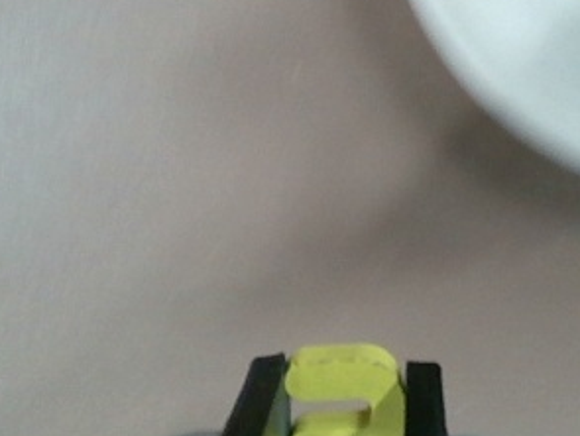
(1) What distance separates the beige plate at pixel (457, 8) from the camera? In cm, please. Answer in a sentence.
Solution: It's 19.8 cm away.
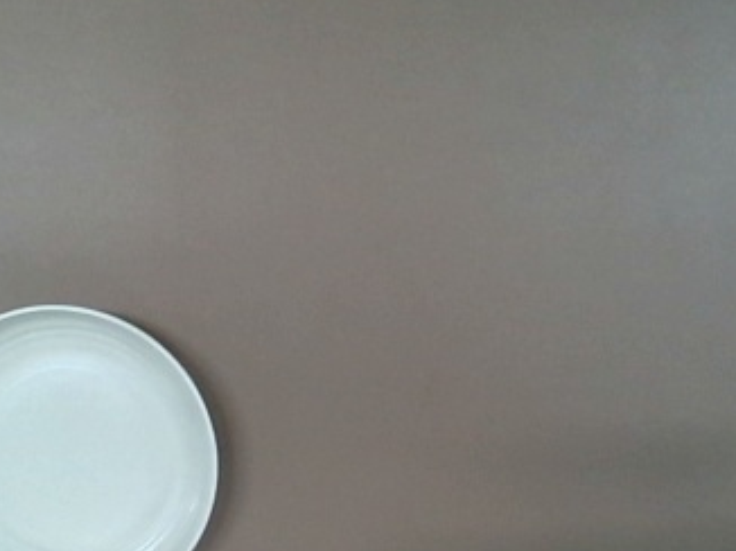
(2) What distance separates point (89, 37) from the camera? In cm, please. Answer in a sentence.
Solution: It's 53.8 cm away.
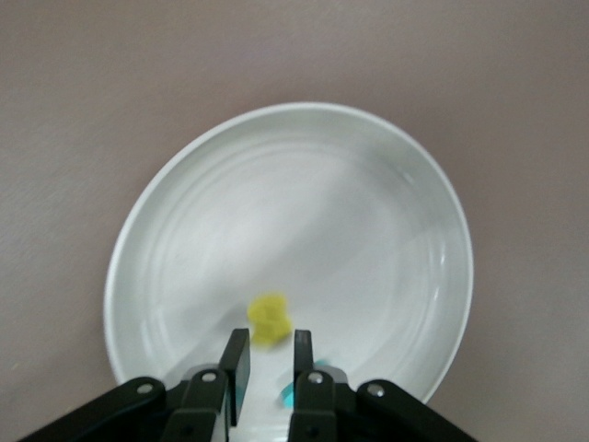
(3) What distance separates point (225, 262) from the camera? In cm, please. Answer in a sentence.
Solution: It's 18.9 cm away.
